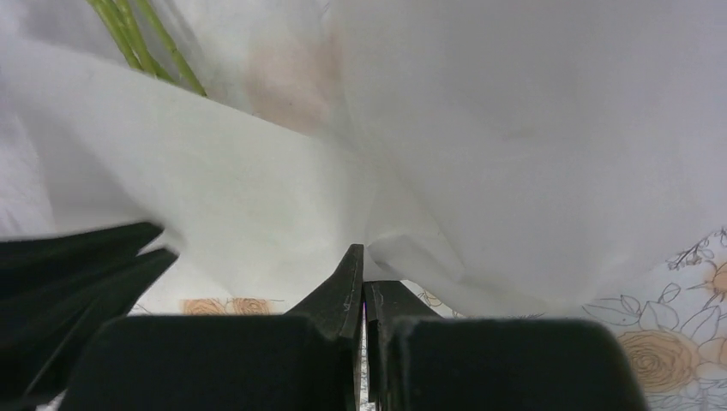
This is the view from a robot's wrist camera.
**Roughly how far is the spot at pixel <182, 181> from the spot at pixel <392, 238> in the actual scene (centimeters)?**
Roughly 12.5 centimeters

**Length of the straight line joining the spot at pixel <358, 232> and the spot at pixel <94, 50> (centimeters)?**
Roughly 17.6 centimeters

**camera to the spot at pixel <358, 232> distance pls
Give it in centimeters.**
Roughly 20.0 centimeters

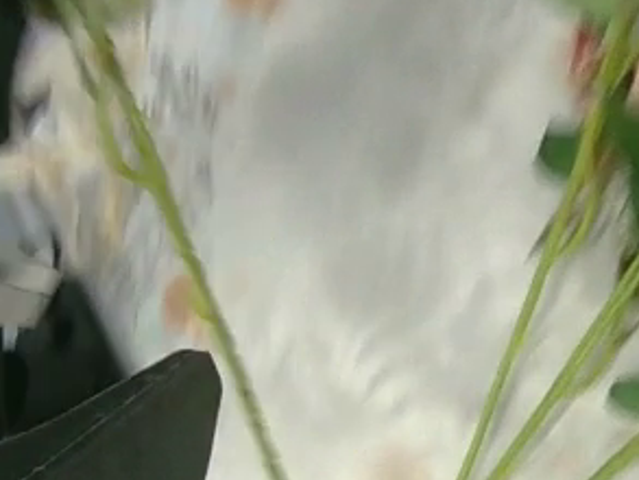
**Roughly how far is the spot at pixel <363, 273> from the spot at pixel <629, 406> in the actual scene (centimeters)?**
Roughly 18.1 centimeters

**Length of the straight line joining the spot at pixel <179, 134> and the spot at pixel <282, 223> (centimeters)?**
Roughly 13.0 centimeters

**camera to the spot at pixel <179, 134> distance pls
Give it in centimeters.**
Roughly 67.1 centimeters

